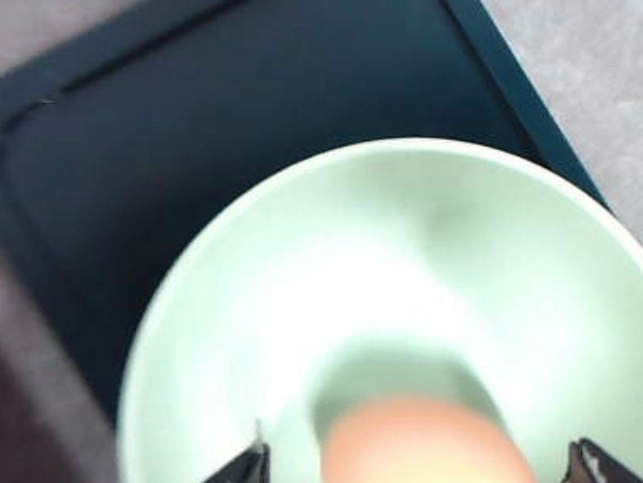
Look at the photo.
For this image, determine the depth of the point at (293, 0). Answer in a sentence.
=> The point at (293, 0) sits 253 mm from the camera.
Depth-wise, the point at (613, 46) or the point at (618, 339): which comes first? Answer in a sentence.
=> Out of the point at (613, 46) and the point at (618, 339), closest to the camera is the point at (618, 339).
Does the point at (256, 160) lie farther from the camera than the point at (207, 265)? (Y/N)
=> Y
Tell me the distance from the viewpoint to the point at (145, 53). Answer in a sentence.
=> Measured from the camera, the point at (145, 53) is 250 mm away.
